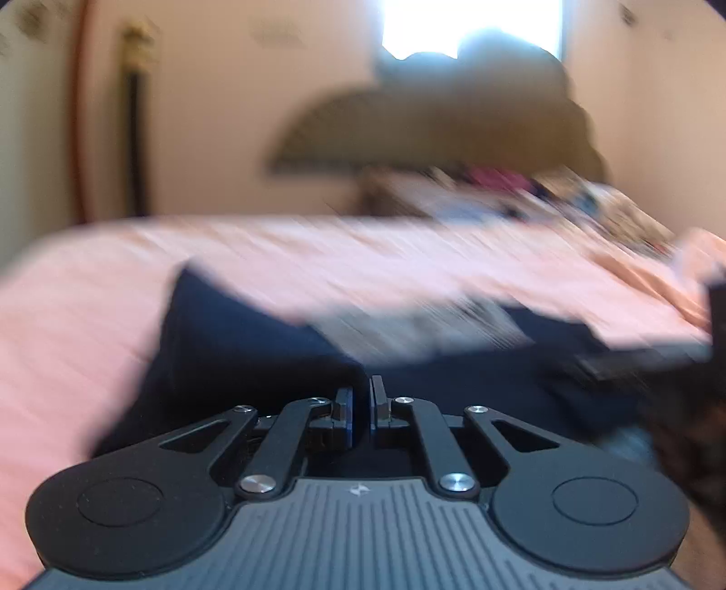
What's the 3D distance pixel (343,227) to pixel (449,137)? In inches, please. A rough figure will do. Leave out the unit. 38
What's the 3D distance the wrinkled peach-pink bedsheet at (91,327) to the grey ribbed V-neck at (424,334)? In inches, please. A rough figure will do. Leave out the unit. 12
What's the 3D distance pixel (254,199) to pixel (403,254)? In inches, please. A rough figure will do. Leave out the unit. 34
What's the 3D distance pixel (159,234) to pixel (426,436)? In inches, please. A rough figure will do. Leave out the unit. 18
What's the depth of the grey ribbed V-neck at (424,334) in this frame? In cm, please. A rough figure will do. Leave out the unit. 28
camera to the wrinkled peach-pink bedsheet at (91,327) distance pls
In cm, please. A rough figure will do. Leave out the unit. 23
